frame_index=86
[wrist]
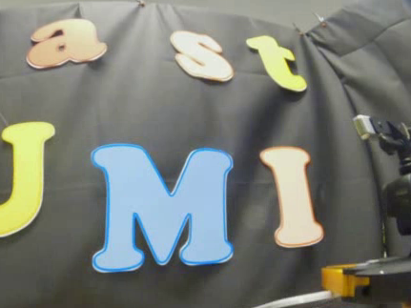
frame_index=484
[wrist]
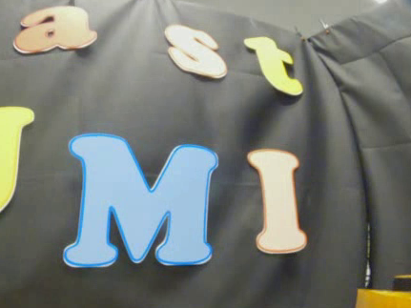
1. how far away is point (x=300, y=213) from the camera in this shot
38.2 in
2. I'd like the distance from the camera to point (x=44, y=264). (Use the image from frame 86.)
14.9 in
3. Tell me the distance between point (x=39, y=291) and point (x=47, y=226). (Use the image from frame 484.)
7.0 in
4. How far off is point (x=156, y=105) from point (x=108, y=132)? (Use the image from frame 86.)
4.3 in
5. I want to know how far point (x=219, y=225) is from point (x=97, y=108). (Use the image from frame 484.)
18.6 in
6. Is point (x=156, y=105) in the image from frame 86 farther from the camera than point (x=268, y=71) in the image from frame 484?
No
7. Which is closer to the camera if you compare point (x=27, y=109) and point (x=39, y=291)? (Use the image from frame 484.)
Point (x=39, y=291)
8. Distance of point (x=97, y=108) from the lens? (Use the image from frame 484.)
30.2 in
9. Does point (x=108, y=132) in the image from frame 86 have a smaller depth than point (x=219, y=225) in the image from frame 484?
Yes
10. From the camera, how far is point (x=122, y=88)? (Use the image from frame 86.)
20.9 in
